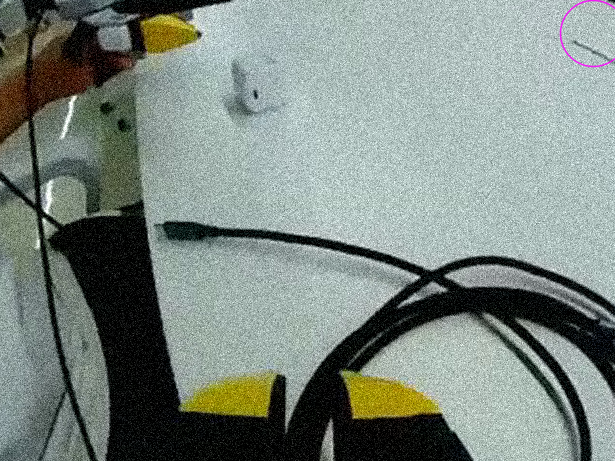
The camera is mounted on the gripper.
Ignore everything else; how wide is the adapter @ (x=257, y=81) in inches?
1.5 in
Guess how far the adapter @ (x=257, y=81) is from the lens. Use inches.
12.1 in
